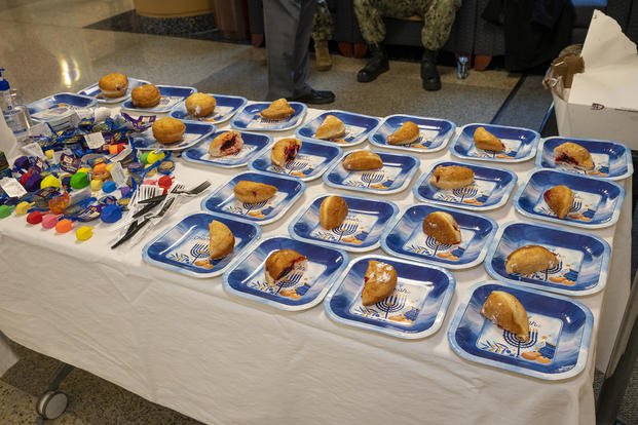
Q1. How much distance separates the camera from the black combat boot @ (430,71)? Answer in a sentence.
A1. Relative to the camera, the black combat boot @ (430,71) sits at a depth of 396 cm.

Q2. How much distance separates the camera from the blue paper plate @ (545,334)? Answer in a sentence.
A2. Relative to the camera, the blue paper plate @ (545,334) sits at a depth of 137 cm.

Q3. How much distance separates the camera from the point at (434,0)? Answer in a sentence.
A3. Relative to the camera, the point at (434,0) sits at a depth of 386 cm.

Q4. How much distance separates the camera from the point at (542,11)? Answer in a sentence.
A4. Relative to the camera, the point at (542,11) sits at a depth of 366 cm.

